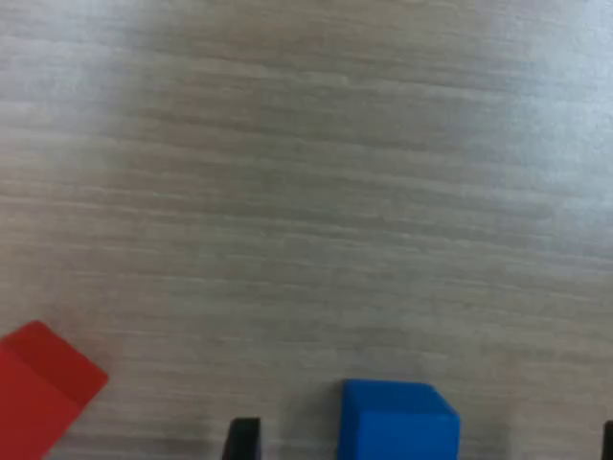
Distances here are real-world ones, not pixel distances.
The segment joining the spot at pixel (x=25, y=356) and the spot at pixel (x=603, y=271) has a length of 15.8 centimetres.
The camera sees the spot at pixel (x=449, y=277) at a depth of 16.9 centimetres.
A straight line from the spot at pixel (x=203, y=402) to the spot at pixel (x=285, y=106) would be 8.6 centimetres long.
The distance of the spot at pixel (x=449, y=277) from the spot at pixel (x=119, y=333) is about 9.4 centimetres.
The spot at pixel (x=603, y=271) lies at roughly 17.3 centimetres from the camera.
